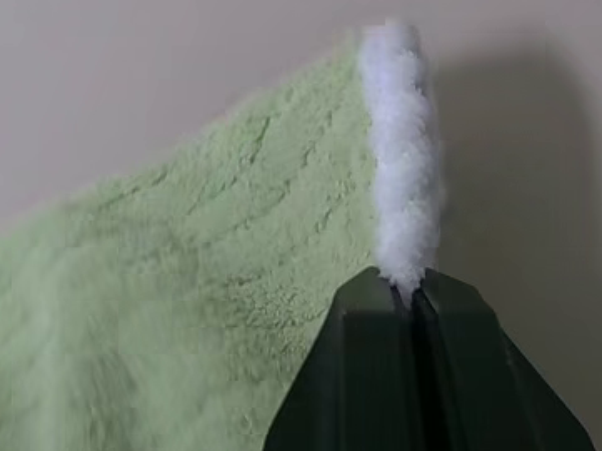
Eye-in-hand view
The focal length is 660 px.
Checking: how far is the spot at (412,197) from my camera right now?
That's 0.094 meters.
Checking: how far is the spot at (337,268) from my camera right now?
That's 0.107 meters.
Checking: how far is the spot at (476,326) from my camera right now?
That's 0.074 meters.
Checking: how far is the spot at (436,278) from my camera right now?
That's 0.085 meters.
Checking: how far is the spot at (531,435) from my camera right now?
That's 0.063 meters.
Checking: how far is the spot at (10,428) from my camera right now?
That's 0.124 meters.
